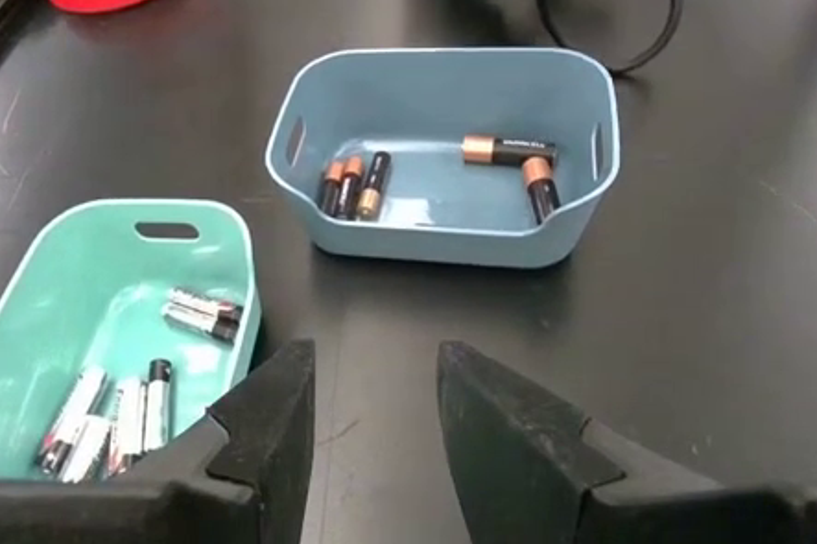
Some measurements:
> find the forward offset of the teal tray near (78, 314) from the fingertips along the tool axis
17.4 cm
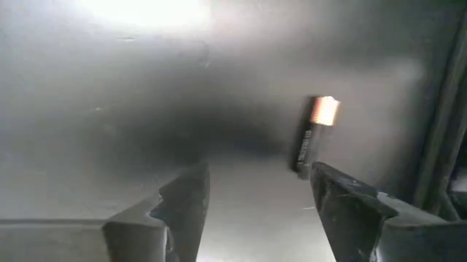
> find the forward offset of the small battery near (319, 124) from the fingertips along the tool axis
2.3 cm
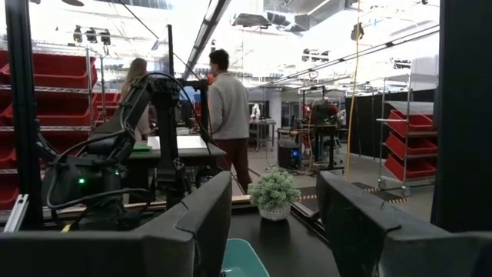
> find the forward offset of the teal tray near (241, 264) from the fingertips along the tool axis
26.0 cm
